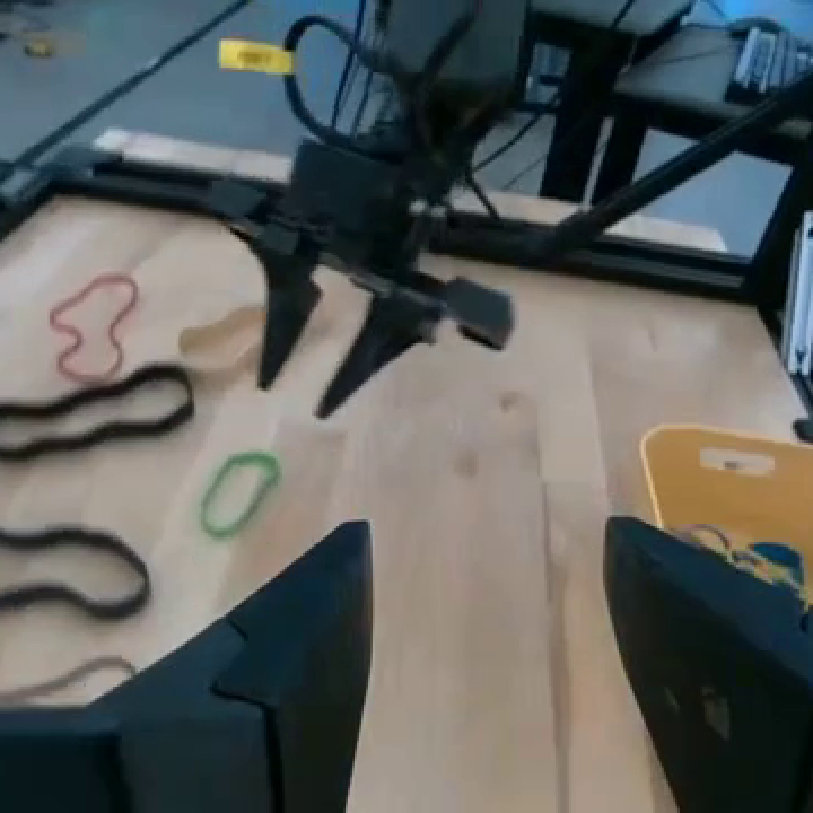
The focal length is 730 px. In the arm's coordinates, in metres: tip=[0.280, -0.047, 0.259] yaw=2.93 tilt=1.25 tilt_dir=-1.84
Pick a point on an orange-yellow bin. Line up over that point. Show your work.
Orange-yellow bin: at (750, 502)
Spot straight below the gripper: below the picture
Gap right in the picture ≈ 0.243 m
Gap up in the picture ≈ 0.256 m
Picture right, in the arm's axes = (cos(yaw), sin(yaw)) = (cos(2.93), sin(2.93)) = (-0.978, 0.210)
Picture up, in the arm's axes = (-sin(yaw), cos(yaw)) = (-0.210, -0.978)
Move = gap right * picture right + gap up * picture up = 0.243 * (-0.978, 0.210) + 0.256 * (-0.210, -0.978) = (-0.291, -0.199) m
Target = tip + move = (0.280, -0.047) + (-0.291, -0.199) = (-0.011, -0.246) m
Length of the move = sqrt((-0.291)^2 + (-0.199)^2) = 0.353 m
Lined up before the move (within 0.02 m)? 0.353 >= 0.02, so no
